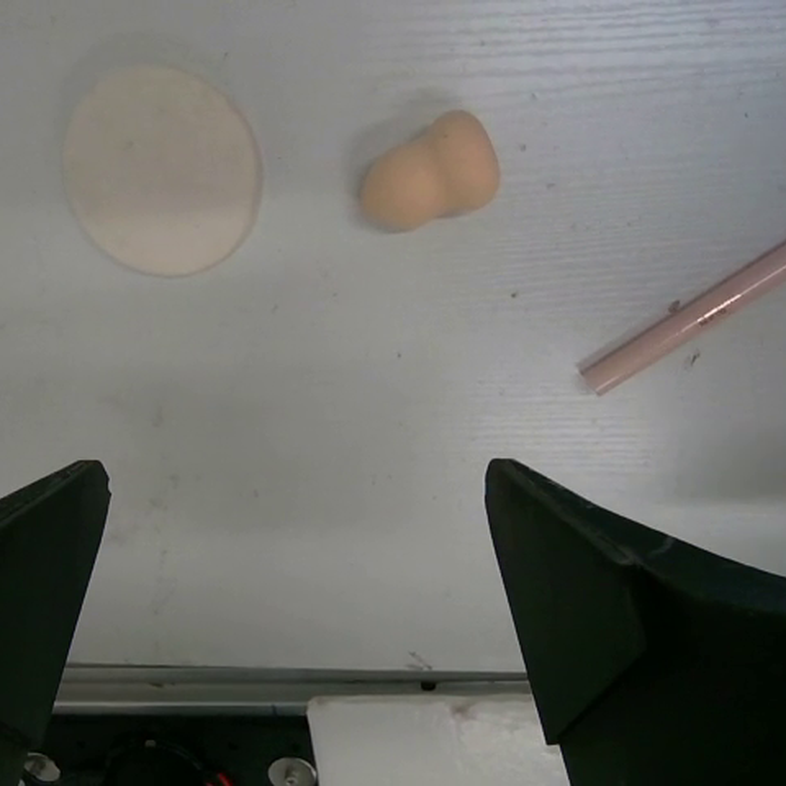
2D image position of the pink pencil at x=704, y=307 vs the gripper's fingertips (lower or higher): Higher
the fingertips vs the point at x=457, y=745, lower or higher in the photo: Higher
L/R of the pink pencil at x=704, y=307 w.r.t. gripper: Right
